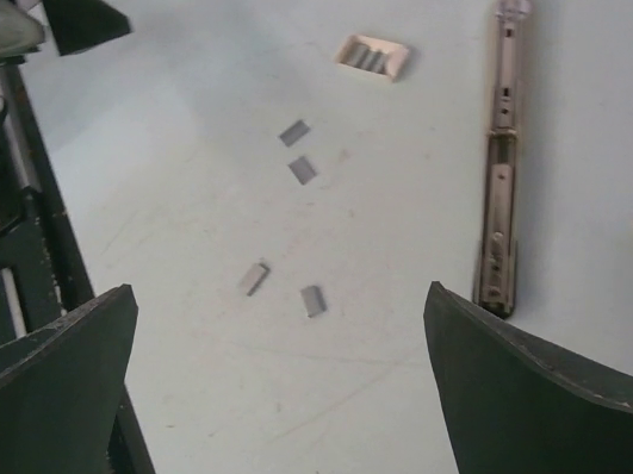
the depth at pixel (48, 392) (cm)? 9.0 centimetres.
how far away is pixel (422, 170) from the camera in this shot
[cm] It's 42.3 centimetres away.
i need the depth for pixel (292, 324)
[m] About 0.408 metres from the camera.
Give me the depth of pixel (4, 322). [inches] 19.5 inches.
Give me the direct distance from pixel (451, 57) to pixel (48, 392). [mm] That's roughly 441 millimetres.
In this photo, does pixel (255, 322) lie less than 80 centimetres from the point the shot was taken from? Yes.
